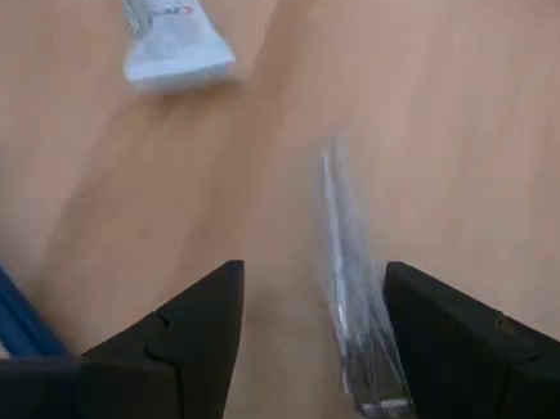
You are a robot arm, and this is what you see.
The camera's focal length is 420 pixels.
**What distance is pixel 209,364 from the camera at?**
Pixel 209,364 is at a depth of 0.073 m.

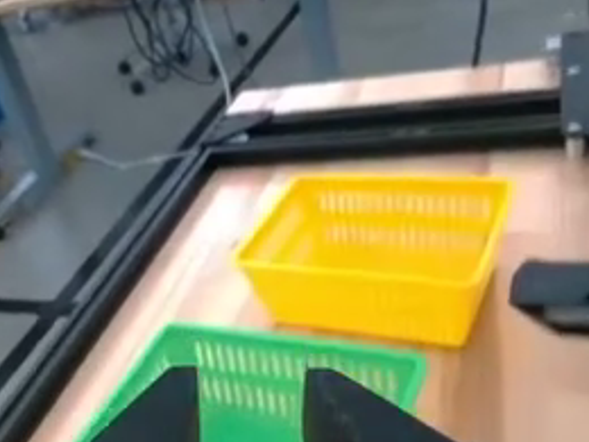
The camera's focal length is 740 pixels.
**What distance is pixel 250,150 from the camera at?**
Pixel 250,150 is at a depth of 0.698 m.

